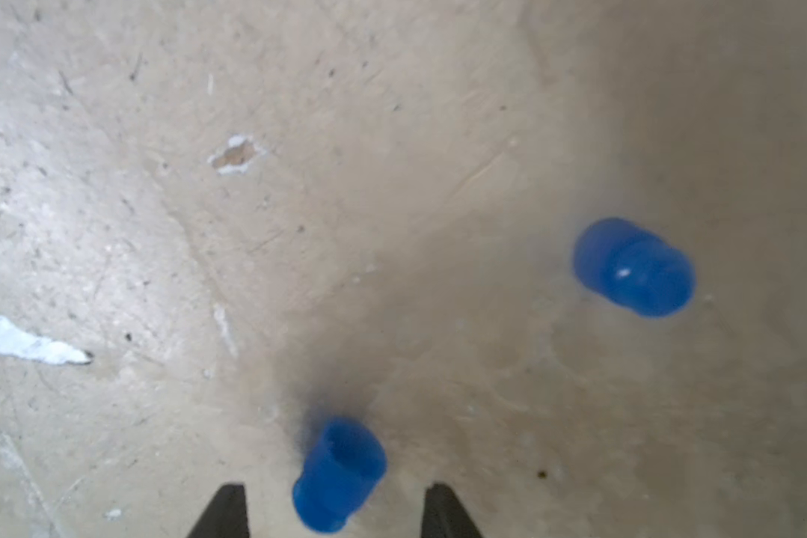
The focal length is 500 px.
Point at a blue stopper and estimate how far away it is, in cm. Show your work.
Position in the image: (343, 472)
Edges: (307, 457), (366, 498)
Apparent size = sqrt((366 - 307)^2 + (498 - 457)^2) = 72 px
Real size: about 1.5 cm
Distance from the camera = focal length * real size / apparent size = 500 * 1.5 / 72 = 10.4 cm
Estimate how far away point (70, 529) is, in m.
0.119
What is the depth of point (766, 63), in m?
0.107
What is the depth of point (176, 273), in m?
0.107
